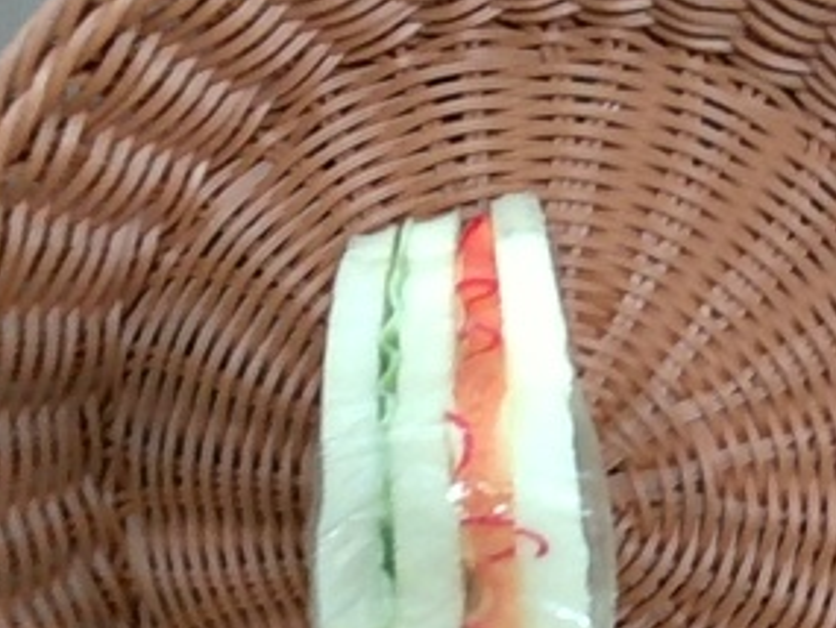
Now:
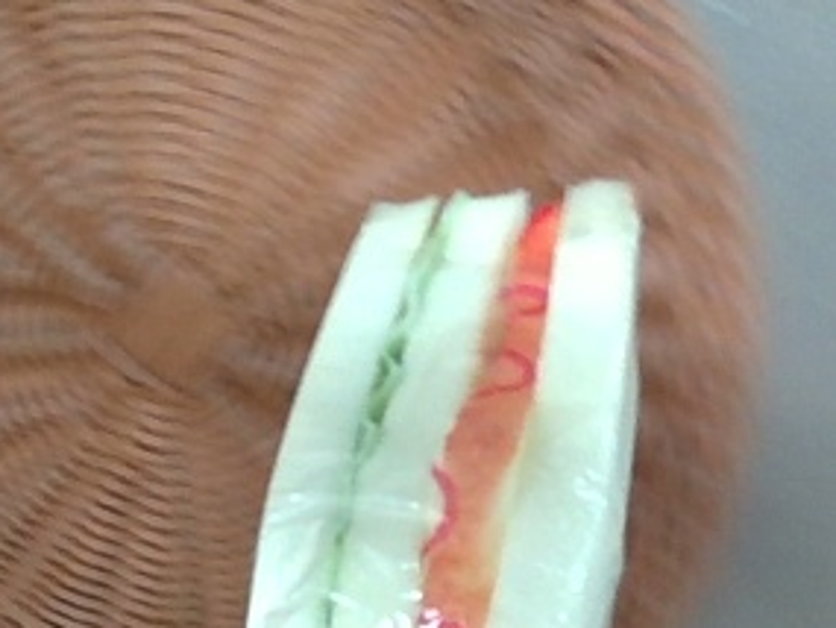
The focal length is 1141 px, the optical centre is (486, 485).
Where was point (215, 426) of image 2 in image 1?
hidden
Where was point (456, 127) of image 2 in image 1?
out of view
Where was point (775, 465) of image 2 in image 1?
out of view
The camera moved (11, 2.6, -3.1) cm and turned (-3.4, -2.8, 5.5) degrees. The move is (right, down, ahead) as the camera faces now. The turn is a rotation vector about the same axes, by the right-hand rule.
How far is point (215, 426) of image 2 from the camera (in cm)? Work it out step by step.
In image 1: hidden, so can't triangulate
Depth ≈ 31.8 cm
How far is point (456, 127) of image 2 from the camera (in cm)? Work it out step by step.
In image 1: out of view, so can't triangulate
Depth ≈ 29.1 cm
